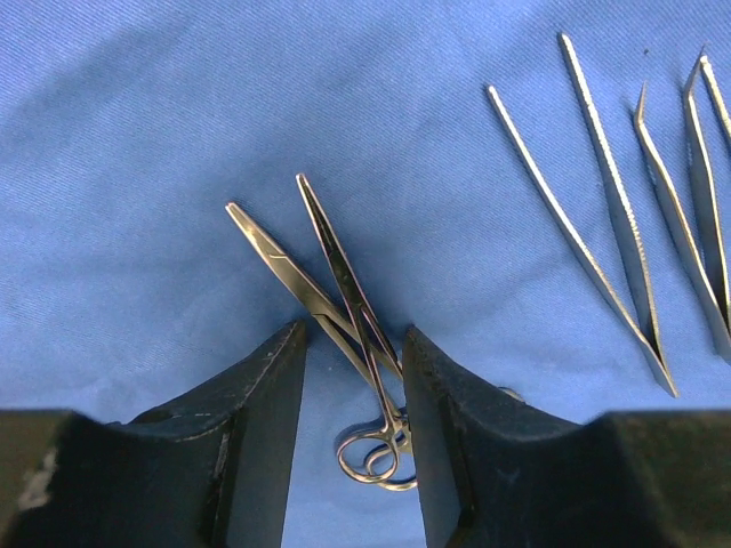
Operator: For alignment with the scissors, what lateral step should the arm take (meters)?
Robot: right: 0.003 m
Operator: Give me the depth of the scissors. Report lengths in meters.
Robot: 0.143 m
